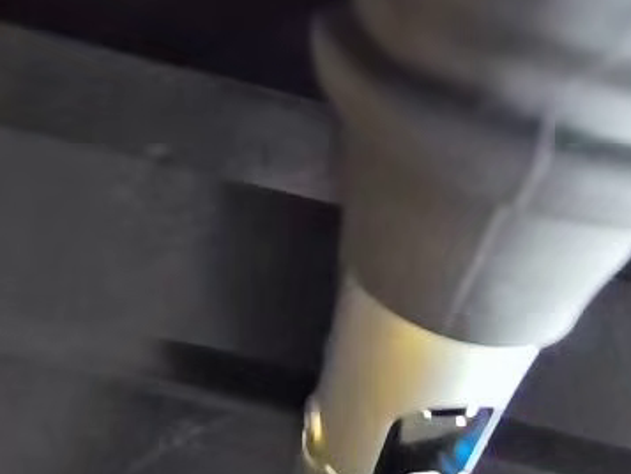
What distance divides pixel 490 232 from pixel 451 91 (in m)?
0.01

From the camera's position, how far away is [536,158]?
5.1 centimetres

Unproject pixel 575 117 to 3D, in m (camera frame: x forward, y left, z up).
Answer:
(0.050, -0.025, 0.011)

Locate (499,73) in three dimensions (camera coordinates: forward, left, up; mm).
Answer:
(50, -17, 15)

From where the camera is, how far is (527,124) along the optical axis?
0.05 metres

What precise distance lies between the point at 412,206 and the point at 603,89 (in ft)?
0.07

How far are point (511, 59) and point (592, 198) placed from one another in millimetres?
16

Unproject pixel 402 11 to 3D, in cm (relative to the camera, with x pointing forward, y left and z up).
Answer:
(5.1, -0.8, 2.2)

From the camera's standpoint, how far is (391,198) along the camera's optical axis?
0.200 ft

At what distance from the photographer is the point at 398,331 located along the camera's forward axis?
6.6 centimetres

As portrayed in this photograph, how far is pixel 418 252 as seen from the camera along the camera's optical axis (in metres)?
0.06

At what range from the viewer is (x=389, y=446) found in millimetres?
72

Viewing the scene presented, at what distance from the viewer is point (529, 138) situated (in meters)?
0.05

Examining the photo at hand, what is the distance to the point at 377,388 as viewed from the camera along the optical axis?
0.230 ft

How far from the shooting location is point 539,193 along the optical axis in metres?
0.05

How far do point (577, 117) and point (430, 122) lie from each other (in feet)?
0.04
